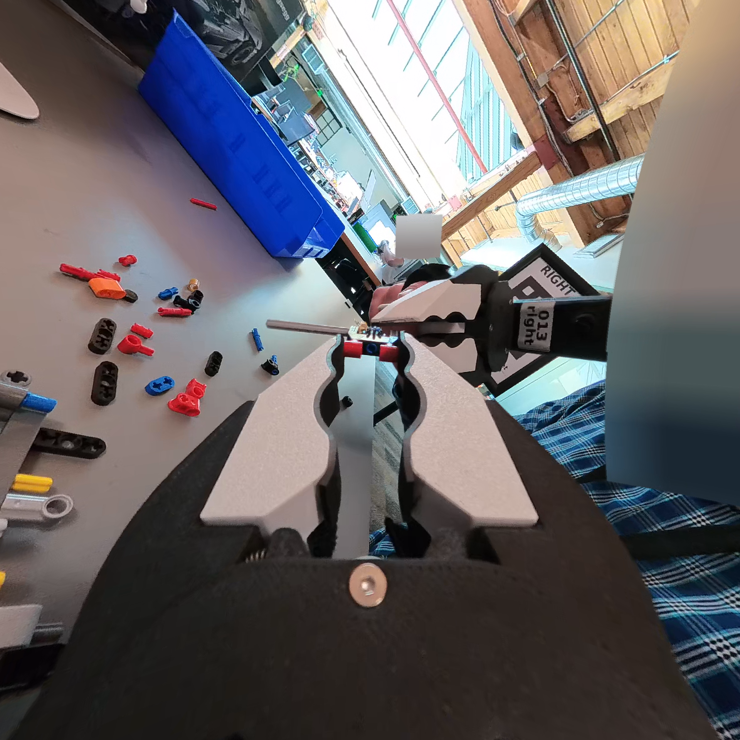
(1) Let me know the depth of the surface at <124, 114>. Round it.
Solution: From where the picture was taken, the surface at <124, 114> is about 34 cm away.
(2) depth of the surface at <490, 133>
Round it.
Solution: The distance from the camera to the surface at <490, 133> is 447 cm.
(3) What's the camera-distance offset of the surface at <58, 36> beyond the surface at <508, 475>? Round it.
Solution: The camera's distance to the surface at <58, 36> is greater than its distance to the surface at <508, 475> by 24 cm.
